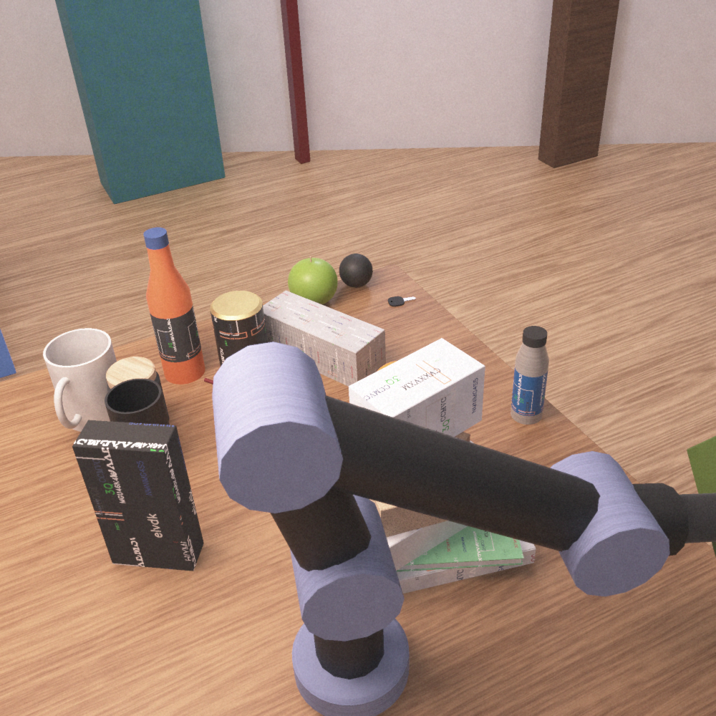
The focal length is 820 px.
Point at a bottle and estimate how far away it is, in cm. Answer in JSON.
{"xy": [530, 376], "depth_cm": 103.5}
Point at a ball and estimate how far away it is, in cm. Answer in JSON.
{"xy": [356, 270], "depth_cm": 133.6}
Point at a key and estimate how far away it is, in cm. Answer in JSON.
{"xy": [399, 301], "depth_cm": 133.1}
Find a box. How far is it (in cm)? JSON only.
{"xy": [427, 389], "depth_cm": 78.5}
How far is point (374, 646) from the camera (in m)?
0.748
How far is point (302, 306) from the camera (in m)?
1.213
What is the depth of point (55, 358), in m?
1.101
